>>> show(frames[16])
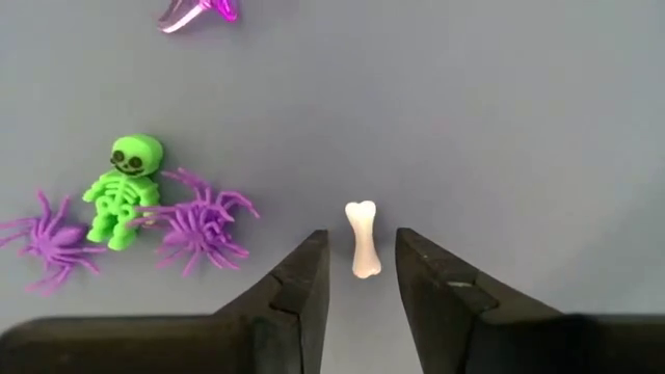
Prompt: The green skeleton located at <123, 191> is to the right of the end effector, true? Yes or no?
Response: no

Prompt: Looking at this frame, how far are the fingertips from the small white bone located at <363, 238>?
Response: around 0.3 centimeters

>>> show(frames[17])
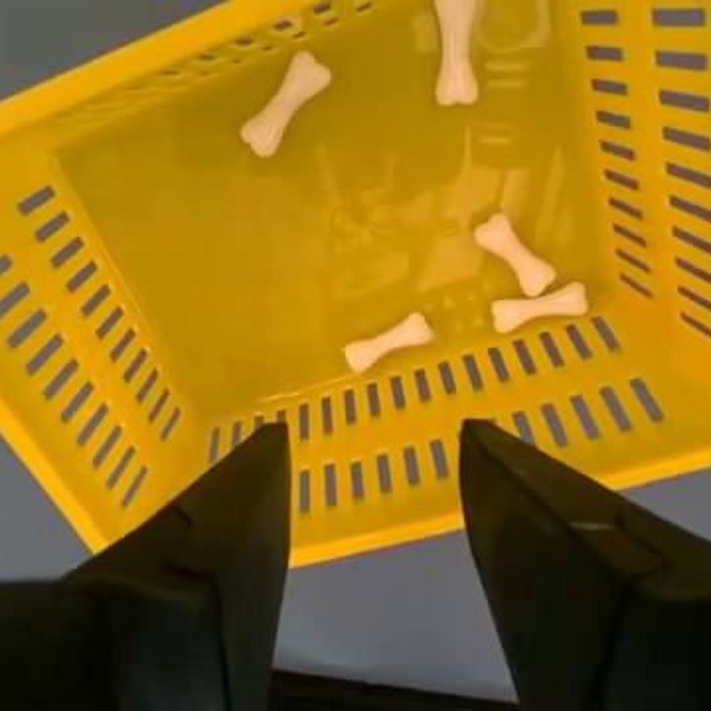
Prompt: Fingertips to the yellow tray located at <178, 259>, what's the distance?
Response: around 8.9 centimeters

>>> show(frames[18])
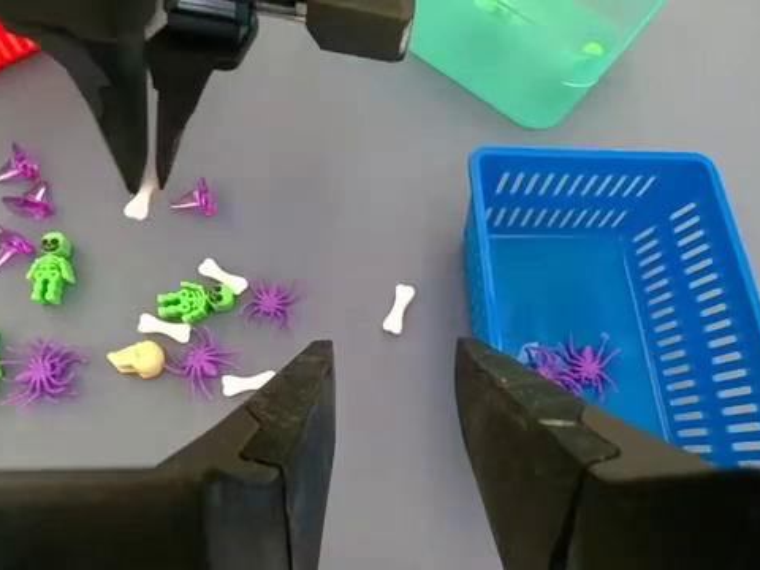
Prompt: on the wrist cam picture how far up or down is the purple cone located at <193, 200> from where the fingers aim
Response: 0.1 centimeters up

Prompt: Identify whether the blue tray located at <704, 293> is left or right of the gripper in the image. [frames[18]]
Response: right

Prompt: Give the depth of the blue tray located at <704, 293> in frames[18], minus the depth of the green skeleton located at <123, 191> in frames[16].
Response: 13.3 centimeters

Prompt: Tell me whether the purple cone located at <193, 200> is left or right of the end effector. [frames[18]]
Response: left

